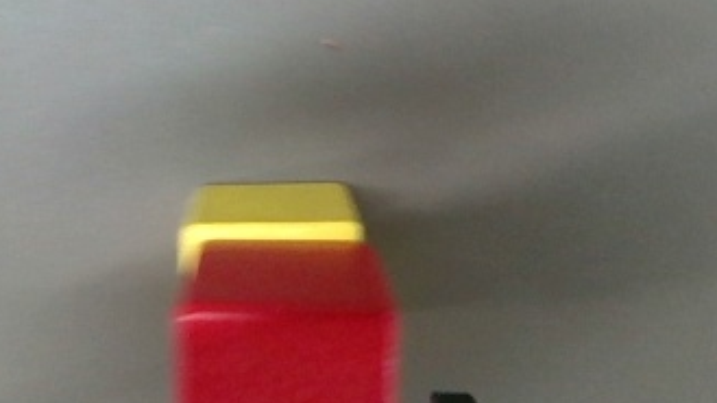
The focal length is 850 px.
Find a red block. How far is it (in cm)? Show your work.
Position in the image: (284, 323)
Edge pixels: (177, 375), (395, 375)
Span in the image = 395 - 177 = 218 px
True span: about 4.7 cm
Distance = focal length * true span / span in the image = 850 * 4.7 / 218 = 18.3 cm
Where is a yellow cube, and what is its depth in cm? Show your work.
Position in the image: (295, 212)
Edge pixels: (179, 233), (352, 200)
Span in the image = sqrt((352 - 179)^2 + (233 - 200)^2) = 176 px
True span: about 5.6 cm
Distance = focal length * true span / span in the image = 850 * 5.6 / 176 = 27.0 cm
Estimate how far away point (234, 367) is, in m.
0.183
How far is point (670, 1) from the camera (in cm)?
27.3
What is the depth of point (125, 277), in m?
0.295
